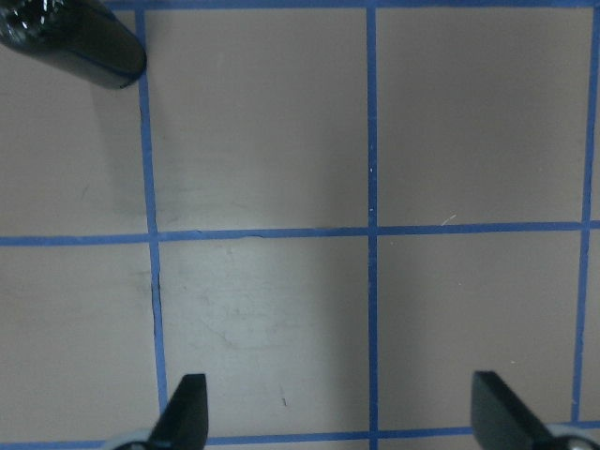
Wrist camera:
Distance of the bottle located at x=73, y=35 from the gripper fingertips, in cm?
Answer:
30.8 centimeters.
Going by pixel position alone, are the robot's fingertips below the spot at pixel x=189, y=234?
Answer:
Yes.
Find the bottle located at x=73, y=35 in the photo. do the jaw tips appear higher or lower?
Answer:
Lower.
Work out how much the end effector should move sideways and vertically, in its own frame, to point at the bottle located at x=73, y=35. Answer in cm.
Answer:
Left by 18.0 centimeters and up by 18.0 centimeters.
